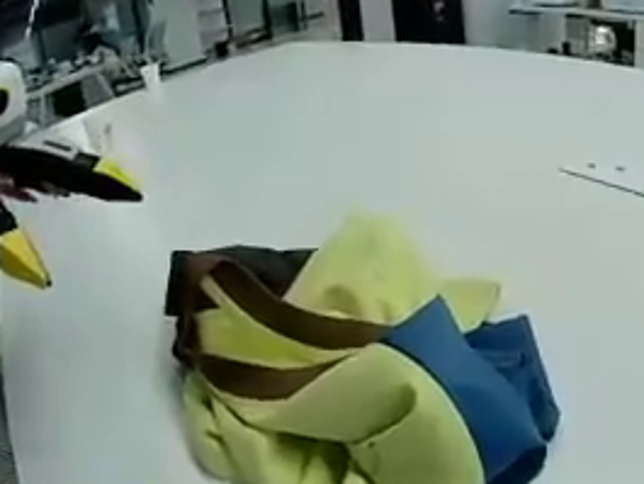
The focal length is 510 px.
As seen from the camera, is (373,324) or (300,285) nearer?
(373,324)

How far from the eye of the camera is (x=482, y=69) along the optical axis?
3.256ft

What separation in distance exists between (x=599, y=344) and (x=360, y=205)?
28.4 cm

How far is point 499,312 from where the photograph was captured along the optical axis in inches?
12.78

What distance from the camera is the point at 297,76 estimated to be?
1.21m

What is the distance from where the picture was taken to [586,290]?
0.32 meters

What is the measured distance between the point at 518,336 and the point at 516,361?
1.33 inches

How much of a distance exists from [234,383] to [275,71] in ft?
3.99

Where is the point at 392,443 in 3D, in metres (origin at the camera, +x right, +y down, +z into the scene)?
(0.026, 0.080, 0.190)

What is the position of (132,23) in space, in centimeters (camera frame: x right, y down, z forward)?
(-238.7, -260.0, 549.5)

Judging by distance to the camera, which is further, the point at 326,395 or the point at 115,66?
the point at 115,66

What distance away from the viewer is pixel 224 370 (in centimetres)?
26.4

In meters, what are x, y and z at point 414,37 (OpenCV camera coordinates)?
(0.474, -1.143, 2.662)

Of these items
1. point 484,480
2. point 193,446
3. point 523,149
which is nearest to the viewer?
point 484,480

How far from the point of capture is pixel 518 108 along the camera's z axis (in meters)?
0.72

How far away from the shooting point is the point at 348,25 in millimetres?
3411

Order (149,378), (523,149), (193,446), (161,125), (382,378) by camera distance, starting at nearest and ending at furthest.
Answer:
(382,378), (193,446), (149,378), (523,149), (161,125)

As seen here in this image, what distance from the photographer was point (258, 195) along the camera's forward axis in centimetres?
58.3

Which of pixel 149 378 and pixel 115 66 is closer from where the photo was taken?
pixel 149 378

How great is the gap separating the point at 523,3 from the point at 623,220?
250.2 cm

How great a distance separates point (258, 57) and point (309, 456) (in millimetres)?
1670

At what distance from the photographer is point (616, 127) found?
23.50 inches

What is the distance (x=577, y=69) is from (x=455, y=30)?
1.81m
